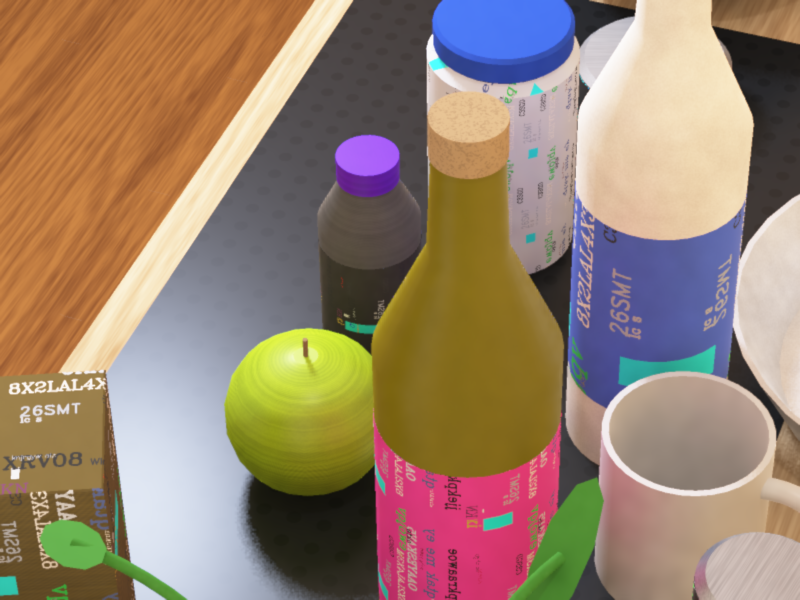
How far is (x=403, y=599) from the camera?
1.06 meters

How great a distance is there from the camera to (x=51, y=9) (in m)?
2.61

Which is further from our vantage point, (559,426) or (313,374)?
(313,374)

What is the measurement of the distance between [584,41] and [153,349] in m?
0.34

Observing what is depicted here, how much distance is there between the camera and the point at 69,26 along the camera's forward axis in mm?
2589

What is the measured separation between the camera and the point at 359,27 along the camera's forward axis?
1.46 metres

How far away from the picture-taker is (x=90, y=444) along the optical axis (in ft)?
3.26

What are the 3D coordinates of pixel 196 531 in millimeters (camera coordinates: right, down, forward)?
(-95, 108, 1172)

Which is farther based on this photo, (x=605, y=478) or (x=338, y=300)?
(x=338, y=300)

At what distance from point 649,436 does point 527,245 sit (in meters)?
0.17

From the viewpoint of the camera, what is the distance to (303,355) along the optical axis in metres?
1.15

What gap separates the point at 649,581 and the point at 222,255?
1.056 ft

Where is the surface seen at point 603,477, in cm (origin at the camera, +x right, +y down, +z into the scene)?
(8.9, 7.8, 110.5)

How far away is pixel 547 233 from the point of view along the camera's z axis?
127.9 centimetres

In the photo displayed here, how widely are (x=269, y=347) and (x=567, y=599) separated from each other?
16.03 inches

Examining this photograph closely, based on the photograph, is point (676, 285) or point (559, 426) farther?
point (676, 285)

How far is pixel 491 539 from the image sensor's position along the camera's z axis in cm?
101.6
